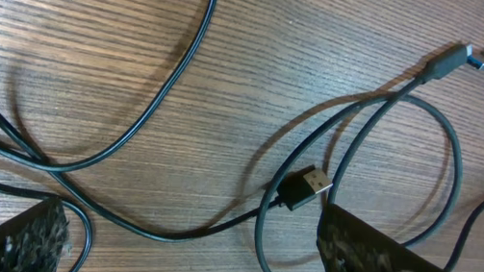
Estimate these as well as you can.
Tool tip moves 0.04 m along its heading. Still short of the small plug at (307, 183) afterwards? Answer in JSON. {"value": true}
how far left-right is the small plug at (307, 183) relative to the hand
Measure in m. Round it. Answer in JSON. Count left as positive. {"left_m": -0.06}
